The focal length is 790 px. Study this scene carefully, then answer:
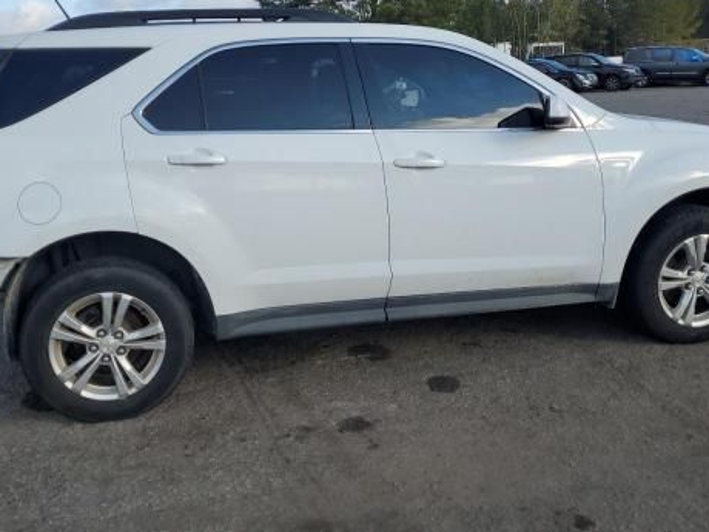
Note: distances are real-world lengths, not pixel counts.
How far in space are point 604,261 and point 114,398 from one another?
8.48ft

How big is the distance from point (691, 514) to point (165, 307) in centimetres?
230

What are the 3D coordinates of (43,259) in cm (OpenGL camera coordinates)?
(-145, 3, -362)

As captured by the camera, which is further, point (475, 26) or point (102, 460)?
point (475, 26)

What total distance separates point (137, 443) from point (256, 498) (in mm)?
742

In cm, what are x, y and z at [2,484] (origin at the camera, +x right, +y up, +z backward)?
(-142, -88, -318)

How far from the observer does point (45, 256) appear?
3.62 metres

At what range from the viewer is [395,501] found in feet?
9.86

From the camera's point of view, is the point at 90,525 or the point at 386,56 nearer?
the point at 90,525

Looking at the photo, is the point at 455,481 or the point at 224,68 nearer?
the point at 455,481

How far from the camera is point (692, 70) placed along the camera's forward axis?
32.5 m

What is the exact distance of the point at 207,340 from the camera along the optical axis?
4.71 meters

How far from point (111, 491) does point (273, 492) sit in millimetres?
647

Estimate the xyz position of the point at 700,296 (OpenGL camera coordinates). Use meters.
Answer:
(1.92, -0.17, -4.42)

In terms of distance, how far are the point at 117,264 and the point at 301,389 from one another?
1122 mm

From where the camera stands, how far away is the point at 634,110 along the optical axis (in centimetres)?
2149

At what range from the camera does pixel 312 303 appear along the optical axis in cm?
384

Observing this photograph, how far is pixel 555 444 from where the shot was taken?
3400mm

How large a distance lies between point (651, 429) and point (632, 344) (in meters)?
1.03

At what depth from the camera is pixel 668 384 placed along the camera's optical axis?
3972 millimetres

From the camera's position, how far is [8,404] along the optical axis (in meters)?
3.89

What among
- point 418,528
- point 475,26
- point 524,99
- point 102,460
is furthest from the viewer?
point 475,26

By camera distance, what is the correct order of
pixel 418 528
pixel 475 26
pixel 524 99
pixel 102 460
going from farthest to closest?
pixel 475 26 > pixel 524 99 > pixel 102 460 > pixel 418 528
